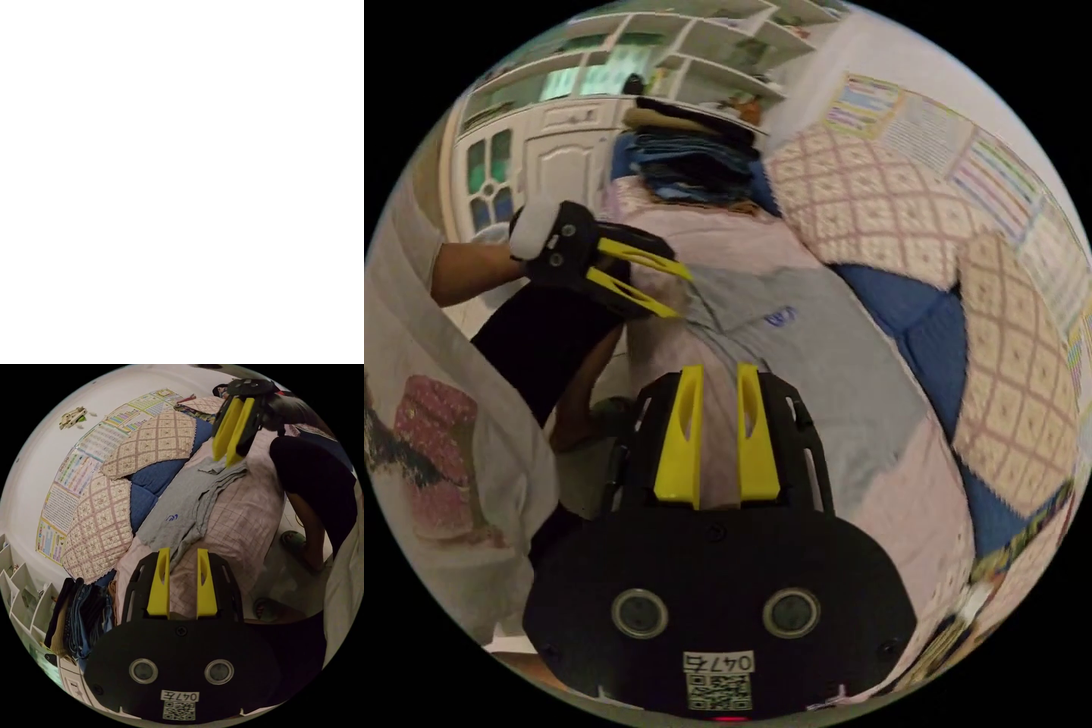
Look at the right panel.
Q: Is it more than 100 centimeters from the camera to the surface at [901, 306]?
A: no
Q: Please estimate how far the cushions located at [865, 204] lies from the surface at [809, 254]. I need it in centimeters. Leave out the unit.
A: 31.9
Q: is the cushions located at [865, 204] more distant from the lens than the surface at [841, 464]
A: yes
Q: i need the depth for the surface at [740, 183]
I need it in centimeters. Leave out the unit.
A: 65.1
